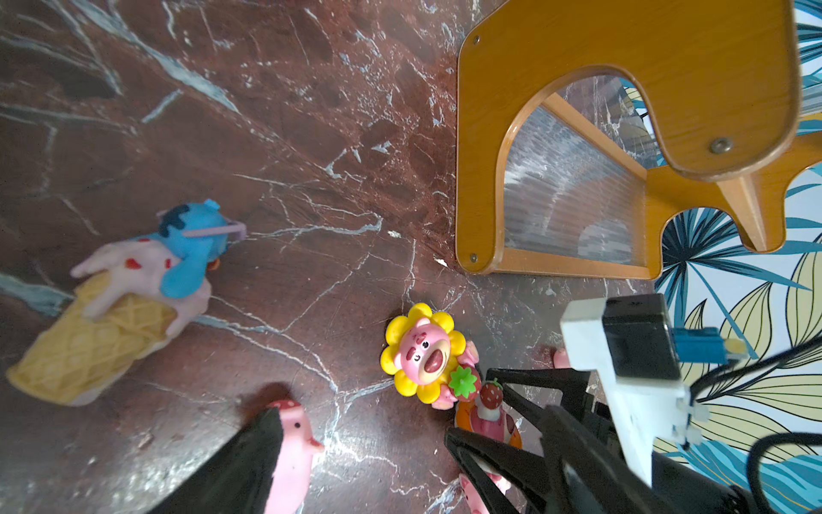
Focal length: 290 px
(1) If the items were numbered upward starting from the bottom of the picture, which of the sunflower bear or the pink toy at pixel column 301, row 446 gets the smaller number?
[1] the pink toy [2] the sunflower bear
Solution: [1]
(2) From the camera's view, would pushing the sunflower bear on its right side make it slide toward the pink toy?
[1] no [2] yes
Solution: [2]
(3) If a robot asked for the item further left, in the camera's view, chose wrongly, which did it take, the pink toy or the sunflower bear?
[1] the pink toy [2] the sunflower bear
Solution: [2]
